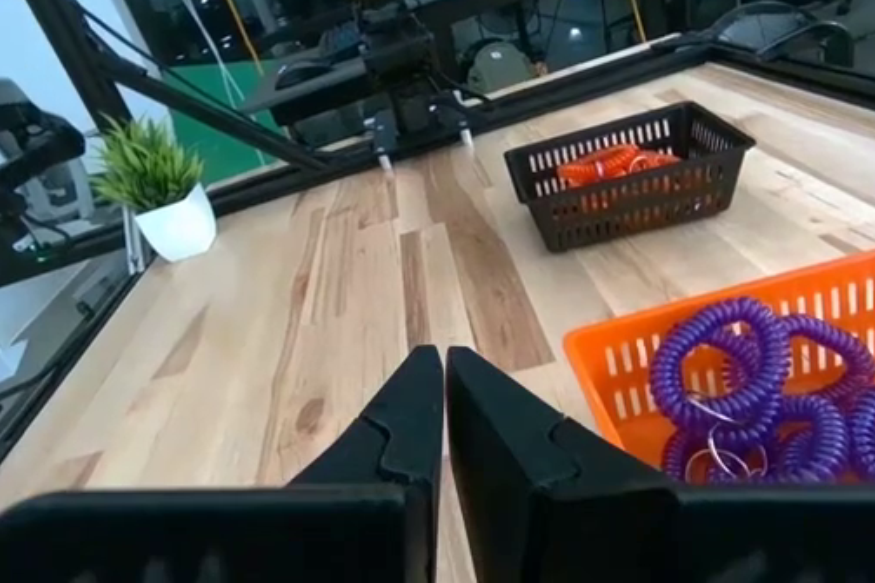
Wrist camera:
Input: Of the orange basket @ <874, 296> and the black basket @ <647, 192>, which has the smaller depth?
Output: orange basket
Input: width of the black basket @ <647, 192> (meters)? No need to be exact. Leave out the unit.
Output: 0.15
